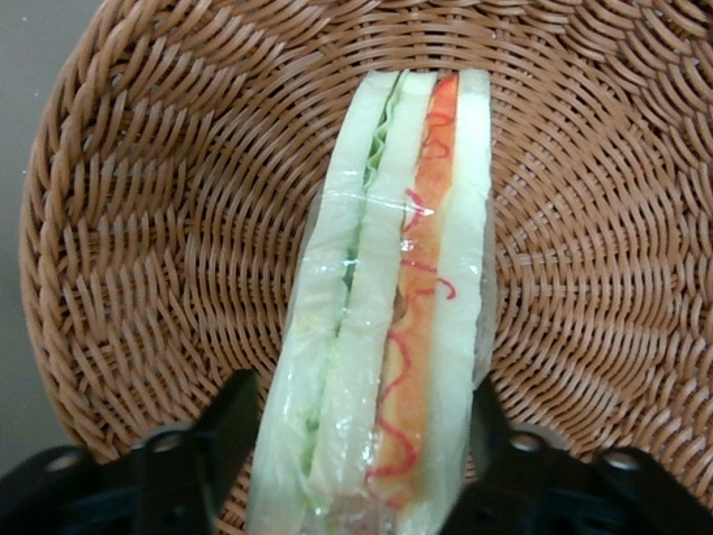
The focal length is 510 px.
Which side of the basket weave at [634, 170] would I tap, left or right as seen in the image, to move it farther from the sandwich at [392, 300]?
left
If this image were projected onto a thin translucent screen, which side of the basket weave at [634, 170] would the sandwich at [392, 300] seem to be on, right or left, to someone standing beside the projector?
left
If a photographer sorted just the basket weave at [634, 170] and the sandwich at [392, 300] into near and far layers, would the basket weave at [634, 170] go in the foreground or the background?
the background
